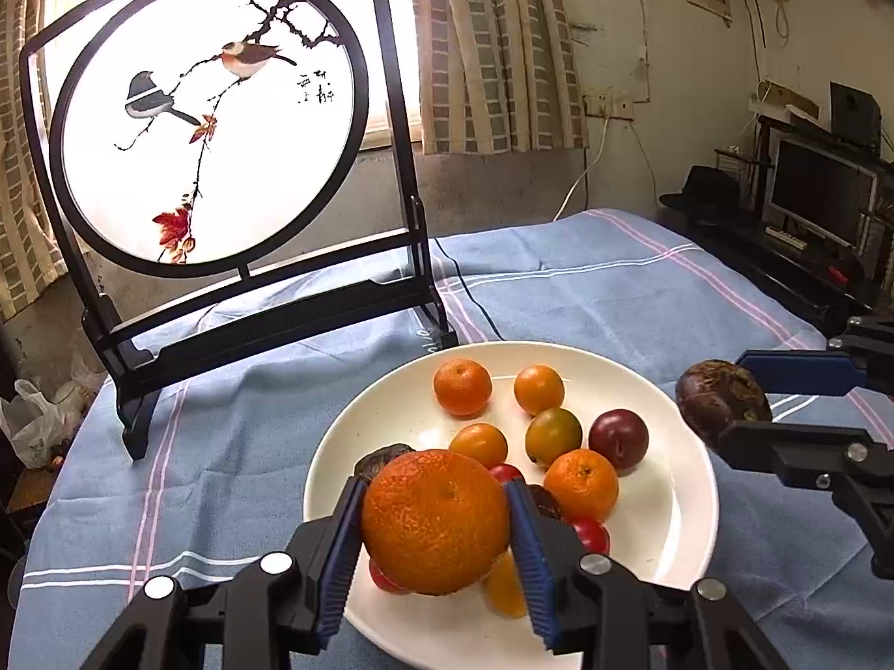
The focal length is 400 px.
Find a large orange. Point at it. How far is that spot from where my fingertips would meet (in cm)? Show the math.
Where the fingertips would meet: pixel (433, 493), depth ~ 13.1 cm
Large orange: pixel (437, 523), depth ~ 9.6 cm
Forward = object depth - fingertip depth = 9.6 - 13.1 = -3.5 cm
Right of the fingertips ~ 0.1 cm
Down from the fingertips ~ -0.1 cm
Total distance = sqrt(forward**2 + right**2 + down**2) = sqrt((-3.5)**2 + 0.1**2 + (-0.1)**2) = 3.5 cm
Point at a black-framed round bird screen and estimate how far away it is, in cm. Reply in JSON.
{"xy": [206, 131], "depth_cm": 24.6}
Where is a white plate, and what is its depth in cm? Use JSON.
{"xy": [669, 548], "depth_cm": 19.1}
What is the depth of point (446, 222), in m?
1.050
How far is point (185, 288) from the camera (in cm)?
95.8
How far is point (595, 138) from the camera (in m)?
0.943
